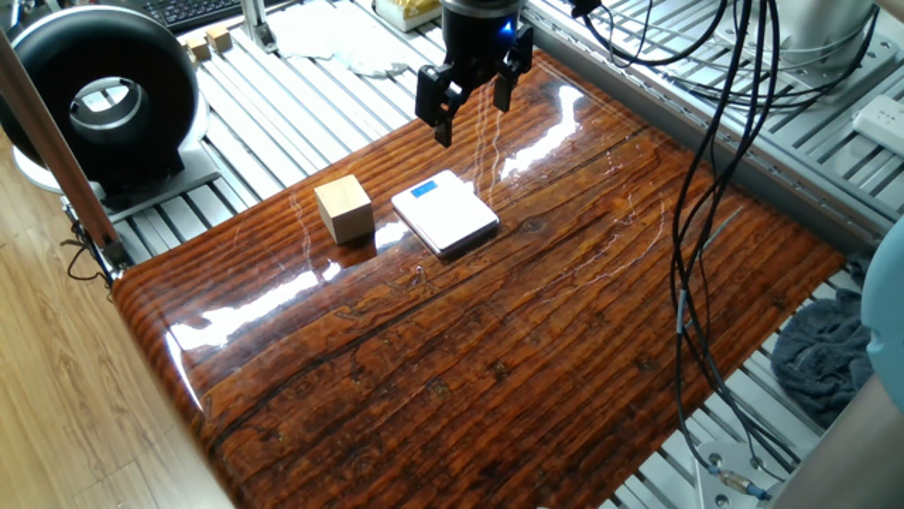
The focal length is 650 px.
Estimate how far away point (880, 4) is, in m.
0.369
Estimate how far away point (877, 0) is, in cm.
36.8
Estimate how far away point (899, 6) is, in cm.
35.3
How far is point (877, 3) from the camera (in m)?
0.370
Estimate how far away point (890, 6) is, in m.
0.361
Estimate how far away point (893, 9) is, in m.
0.360
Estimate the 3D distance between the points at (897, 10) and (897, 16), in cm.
0.6
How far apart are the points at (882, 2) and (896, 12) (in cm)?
1.0
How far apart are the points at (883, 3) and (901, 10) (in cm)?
1.3
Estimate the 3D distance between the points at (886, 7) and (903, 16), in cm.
1.2
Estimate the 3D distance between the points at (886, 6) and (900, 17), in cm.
1.0
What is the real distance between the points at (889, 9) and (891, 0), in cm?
1.1
